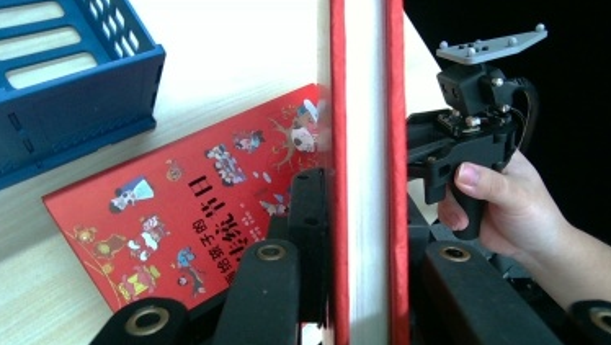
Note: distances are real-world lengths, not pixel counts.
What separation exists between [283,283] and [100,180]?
0.22 metres

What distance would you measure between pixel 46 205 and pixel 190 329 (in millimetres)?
210

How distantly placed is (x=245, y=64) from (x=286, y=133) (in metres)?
0.09

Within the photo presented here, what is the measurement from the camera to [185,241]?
0.25 meters

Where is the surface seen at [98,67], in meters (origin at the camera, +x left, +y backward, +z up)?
(0.111, -0.194, 0.056)

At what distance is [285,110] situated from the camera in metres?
0.33

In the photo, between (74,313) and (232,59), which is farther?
(232,59)

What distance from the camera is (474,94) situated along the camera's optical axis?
0.846ft

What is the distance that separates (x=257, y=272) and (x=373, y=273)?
2.2 cm

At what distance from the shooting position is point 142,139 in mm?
287

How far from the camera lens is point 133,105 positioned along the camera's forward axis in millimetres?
256

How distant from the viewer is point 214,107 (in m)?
0.32

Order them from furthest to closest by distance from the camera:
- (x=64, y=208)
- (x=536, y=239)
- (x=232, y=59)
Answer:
(x=232, y=59), (x=536, y=239), (x=64, y=208)

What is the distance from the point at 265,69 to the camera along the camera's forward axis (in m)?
0.36

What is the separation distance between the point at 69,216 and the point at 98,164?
0.06m

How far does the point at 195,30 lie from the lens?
0.34 metres

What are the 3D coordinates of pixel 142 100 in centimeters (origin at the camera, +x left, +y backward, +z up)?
(11.7, -25.8, 5.2)

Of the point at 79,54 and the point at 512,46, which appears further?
the point at 79,54

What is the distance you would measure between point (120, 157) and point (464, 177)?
0.841ft

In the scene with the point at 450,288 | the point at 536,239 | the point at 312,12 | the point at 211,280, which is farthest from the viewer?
the point at 312,12

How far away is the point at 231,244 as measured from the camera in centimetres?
26.8

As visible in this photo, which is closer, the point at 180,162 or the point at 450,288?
the point at 450,288

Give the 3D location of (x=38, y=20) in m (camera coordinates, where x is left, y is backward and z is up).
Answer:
(0.204, -0.277, 0.116)
